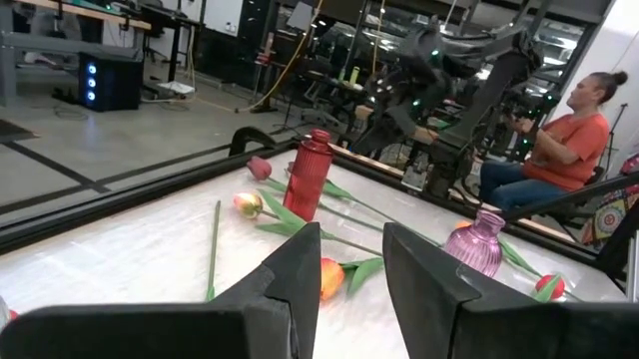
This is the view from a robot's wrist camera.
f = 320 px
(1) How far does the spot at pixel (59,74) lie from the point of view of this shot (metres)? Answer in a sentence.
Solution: From the viewpoint of this photo, the spot at pixel (59,74) is 2.8 meters away.
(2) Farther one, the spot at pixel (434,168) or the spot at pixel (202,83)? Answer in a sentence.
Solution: Of the spot at pixel (434,168) and the spot at pixel (202,83), the one sitting further away is the spot at pixel (202,83).
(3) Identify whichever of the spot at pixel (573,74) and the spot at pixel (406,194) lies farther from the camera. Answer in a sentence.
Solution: Measured from the camera, the farther of the spot at pixel (573,74) and the spot at pixel (406,194) is the spot at pixel (573,74).
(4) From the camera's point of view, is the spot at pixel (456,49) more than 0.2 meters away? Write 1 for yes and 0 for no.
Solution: 1
